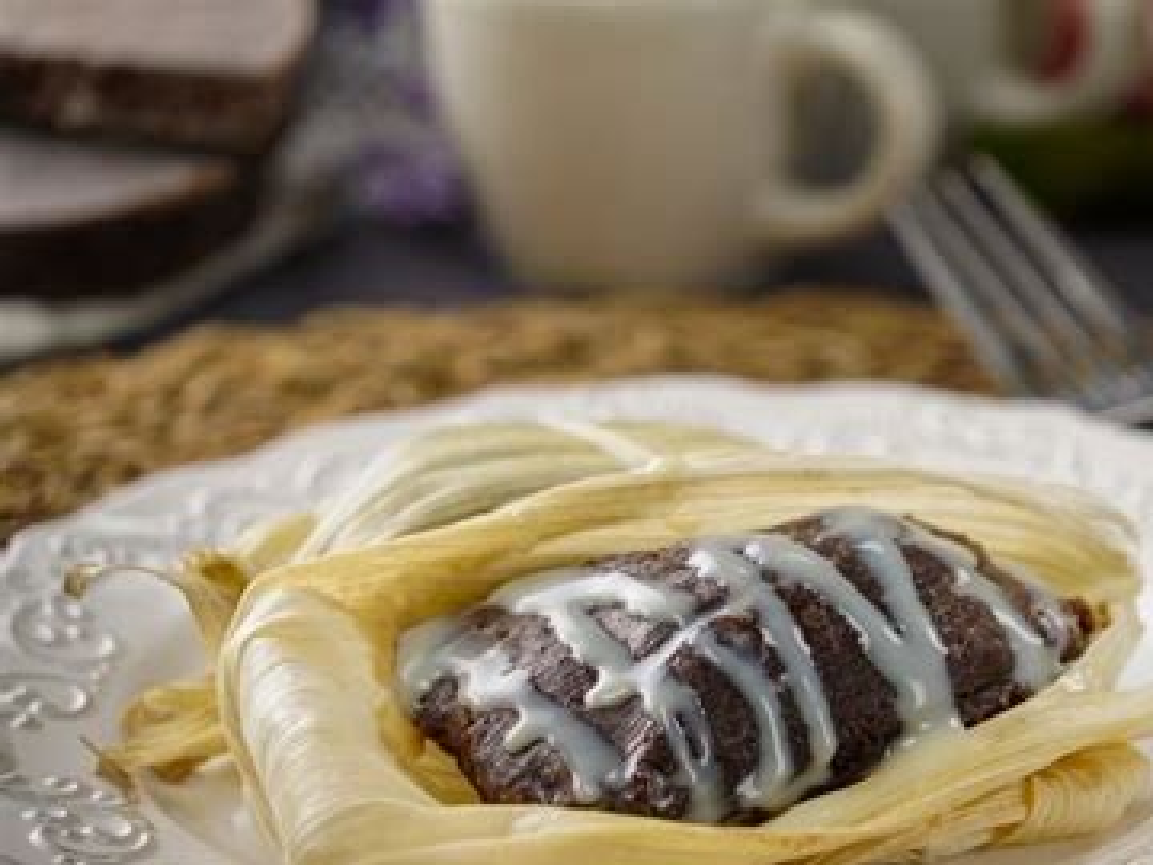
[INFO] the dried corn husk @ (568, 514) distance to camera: 55.1 centimetres
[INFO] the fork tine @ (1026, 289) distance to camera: 76.4 centimetres
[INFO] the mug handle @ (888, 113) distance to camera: 86.3 centimetres
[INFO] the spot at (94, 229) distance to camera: 82.1 centimetres
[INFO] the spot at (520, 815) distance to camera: 49.4 centimetres
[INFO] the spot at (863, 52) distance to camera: 86.1 centimetres
